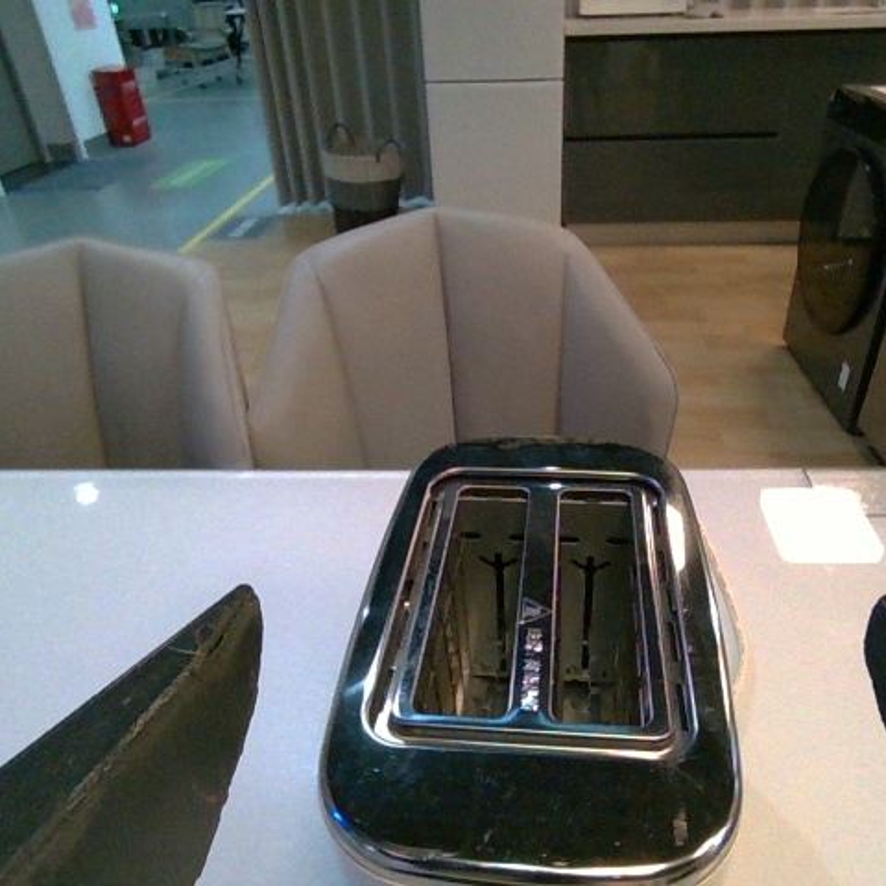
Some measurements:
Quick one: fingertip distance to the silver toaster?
16.7 cm
